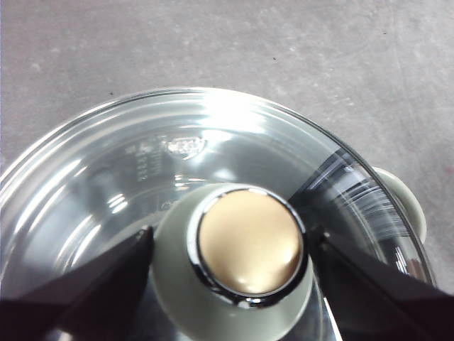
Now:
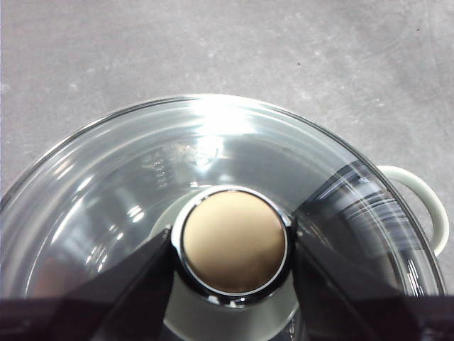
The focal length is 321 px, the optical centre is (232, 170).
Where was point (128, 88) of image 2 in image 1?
[97, 72]
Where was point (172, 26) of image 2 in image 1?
[145, 9]
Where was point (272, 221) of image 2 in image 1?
[289, 221]
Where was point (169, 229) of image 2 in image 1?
moved
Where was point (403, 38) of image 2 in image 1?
[371, 41]
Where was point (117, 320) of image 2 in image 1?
on the gripper
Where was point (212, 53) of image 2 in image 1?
[187, 41]
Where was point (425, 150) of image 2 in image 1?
[390, 149]
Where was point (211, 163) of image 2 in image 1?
[202, 156]
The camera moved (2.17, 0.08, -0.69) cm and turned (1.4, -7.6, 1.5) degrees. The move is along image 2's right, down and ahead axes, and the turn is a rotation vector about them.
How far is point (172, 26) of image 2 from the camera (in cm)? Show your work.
Same point in image 1: (145, 9)
Lens distortion: small
With the camera's turn undone = (145, 9) rotated by (-1.4, 7.6, -1.5) degrees = (186, 25)
Shift in x = 186 - 172 = 14 px
Pixels from centre = 186 - 232 = -46 px
Depth = (focal length × move right - pixels from centre × move ahead) / shift = (321 × 2.17 - (-46) × (-0.69)) / 14 = (696.57 - 31.74) / 14 = 664.83 / 14 = 47.5 cm
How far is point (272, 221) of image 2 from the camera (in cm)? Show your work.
Same point in image 1: (289, 221)
Lens distortion: small
With the camera's turn undone = (289, 221) rotated by (-1.4, 7.6, -1.5) degrees = (336, 229)
Shift in x = 336 - 272 = 64 px
Pixels from centre = 336 - 232 = 104 px
Depth = (focal length × move right - pixels from centre × move ahead) / shift = (321 × 2.17 - 104 × (-0.69)) / 64 = (696.57 - (-71.76)) / 64 = 768.33 / 64 = 12.0 cm
